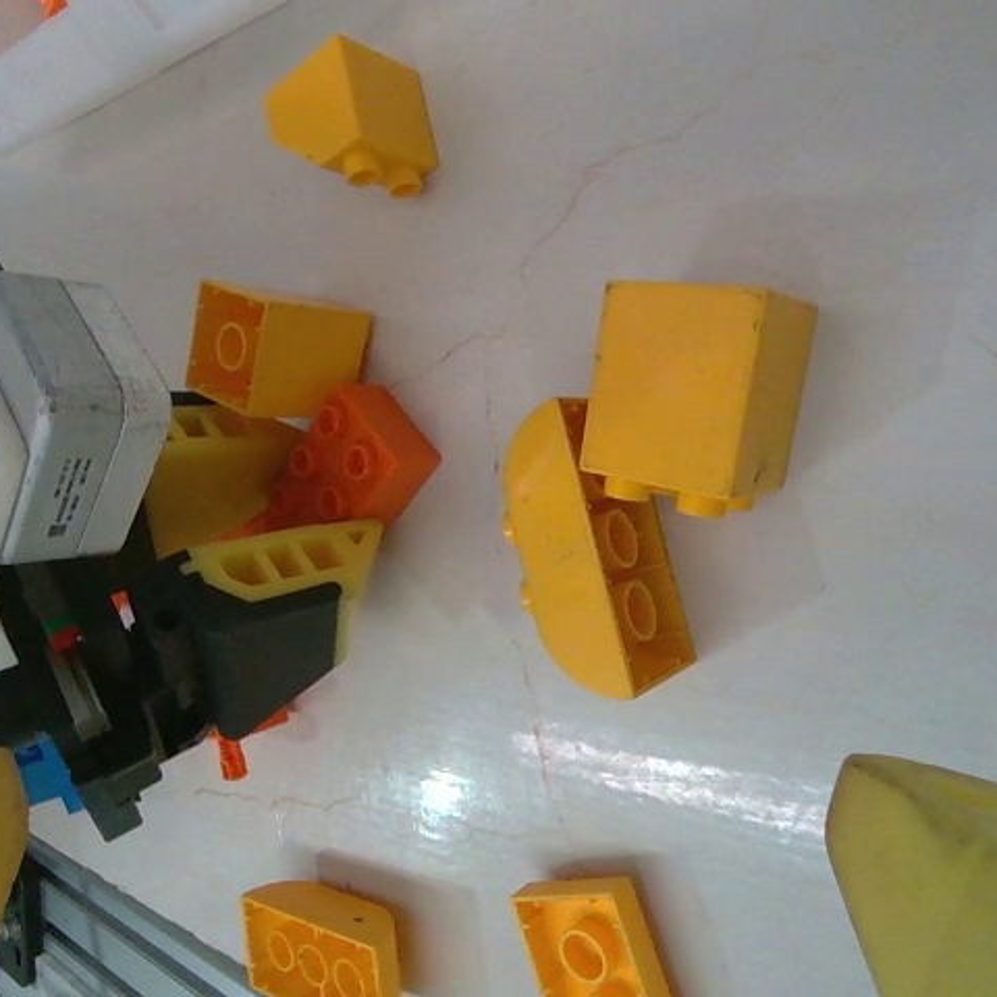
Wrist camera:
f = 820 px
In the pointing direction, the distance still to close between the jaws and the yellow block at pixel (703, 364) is 8 cm.
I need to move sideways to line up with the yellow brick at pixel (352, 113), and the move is 2 cm left.
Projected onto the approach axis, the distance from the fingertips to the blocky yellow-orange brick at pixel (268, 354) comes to 14 cm.
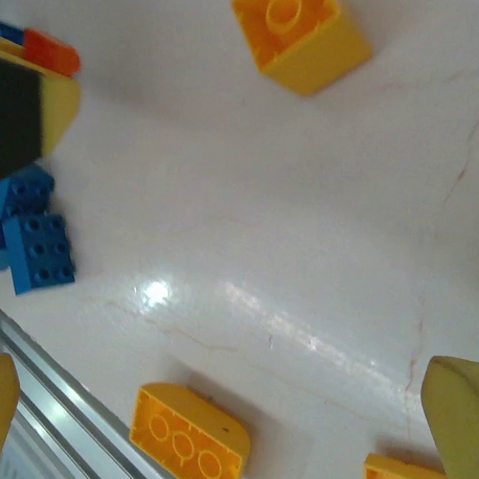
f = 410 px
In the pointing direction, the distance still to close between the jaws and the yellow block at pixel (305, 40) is 8 cm.
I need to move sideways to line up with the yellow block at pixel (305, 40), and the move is 3 cm right.
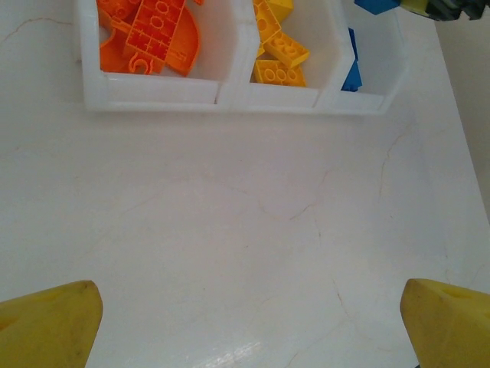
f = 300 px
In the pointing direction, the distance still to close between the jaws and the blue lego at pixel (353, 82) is 33 cm.
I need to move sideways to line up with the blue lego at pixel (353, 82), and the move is 13 cm right.
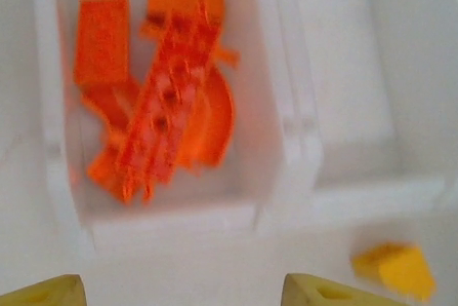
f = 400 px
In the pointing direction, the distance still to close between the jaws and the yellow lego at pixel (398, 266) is 12 cm.
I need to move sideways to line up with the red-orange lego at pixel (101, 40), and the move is 5 cm left.
